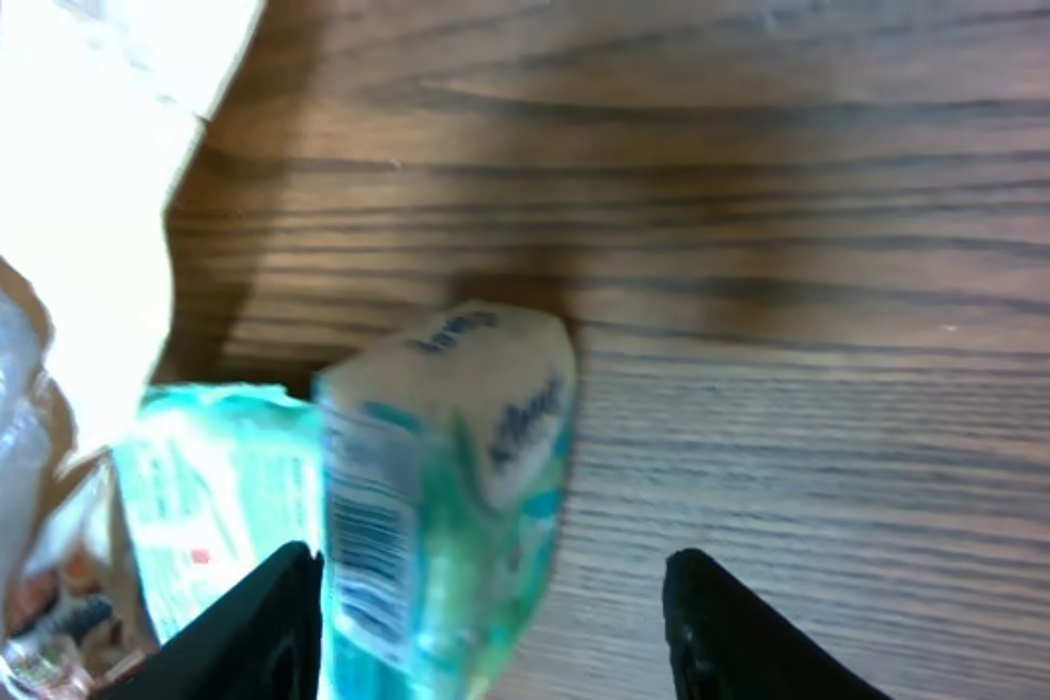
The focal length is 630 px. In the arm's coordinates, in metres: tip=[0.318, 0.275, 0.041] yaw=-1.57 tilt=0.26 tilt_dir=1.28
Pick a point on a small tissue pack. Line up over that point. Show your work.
Small tissue pack: pixel (452, 467)
Spot straight below the gripper: (544, 496)
Offset right in the image ≈ -0.010 m
Offset up in the image ≈ 0.017 m
Image right, in the arm's axes = (cos(yaw), sin(yaw)) = (cos(-1.57), sin(-1.57)) = (0.001, -1.000)
Image up, in the arm's axes = (-sin(yaw), cos(yaw)) = (1.000, 0.001)
Move = offset right * image right + offset up * image up = -0.010 * (0.001, -1.000) + 0.017 * (1.000, 0.001) = (0.017, 0.010) m
Target = tip + move = (0.318, 0.275) + (0.017, 0.010) = (0.335, 0.285) m
Length of the move = sqrt(0.017^2 + 0.010^2) = 0.01972 m
Lined up before moving (within 0.02 m)? 0.01972 < 0.02, so yes
